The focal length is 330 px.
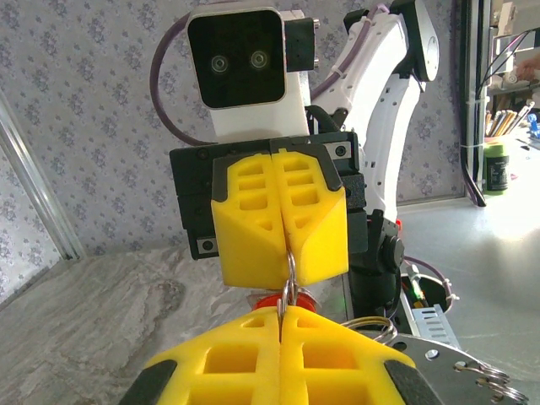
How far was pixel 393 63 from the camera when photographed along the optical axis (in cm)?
38.6

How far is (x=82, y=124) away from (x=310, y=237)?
840 mm

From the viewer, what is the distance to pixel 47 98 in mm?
757

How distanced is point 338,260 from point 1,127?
952mm

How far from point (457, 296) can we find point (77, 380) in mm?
559

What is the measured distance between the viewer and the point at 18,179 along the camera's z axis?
0.81 meters

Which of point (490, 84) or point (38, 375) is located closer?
point (38, 375)

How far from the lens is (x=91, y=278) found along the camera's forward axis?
28.82 inches

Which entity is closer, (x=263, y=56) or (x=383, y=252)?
(x=263, y=56)

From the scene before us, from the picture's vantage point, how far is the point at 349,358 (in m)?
0.07

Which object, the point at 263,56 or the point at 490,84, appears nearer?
the point at 263,56

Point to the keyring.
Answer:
[288, 284]

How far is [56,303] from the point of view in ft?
2.19

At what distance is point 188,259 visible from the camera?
721 millimetres

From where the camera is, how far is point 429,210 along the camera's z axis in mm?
699

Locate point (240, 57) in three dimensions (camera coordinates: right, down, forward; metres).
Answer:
(-0.015, -0.067, 0.152)

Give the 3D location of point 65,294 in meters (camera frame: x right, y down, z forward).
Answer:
(-0.440, 0.193, 0.691)

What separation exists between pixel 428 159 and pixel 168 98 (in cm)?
58.6
